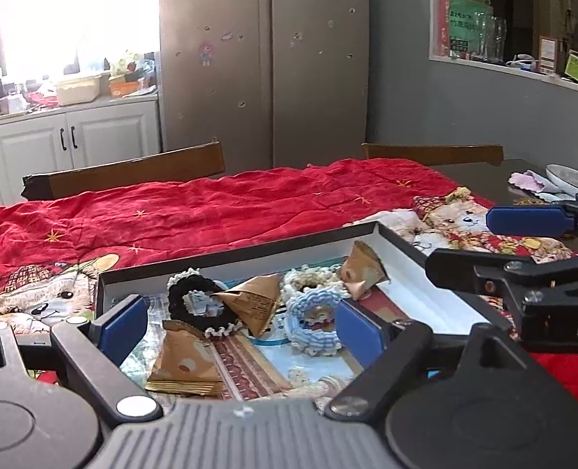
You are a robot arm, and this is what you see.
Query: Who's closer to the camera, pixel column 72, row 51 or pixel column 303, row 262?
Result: pixel column 303, row 262
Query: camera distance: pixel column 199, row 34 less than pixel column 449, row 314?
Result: nope
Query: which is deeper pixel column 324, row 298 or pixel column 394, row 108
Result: pixel column 394, row 108
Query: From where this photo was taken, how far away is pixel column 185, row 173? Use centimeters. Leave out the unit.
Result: 78.9
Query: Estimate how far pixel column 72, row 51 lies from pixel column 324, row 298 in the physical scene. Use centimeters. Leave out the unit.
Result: 214.0
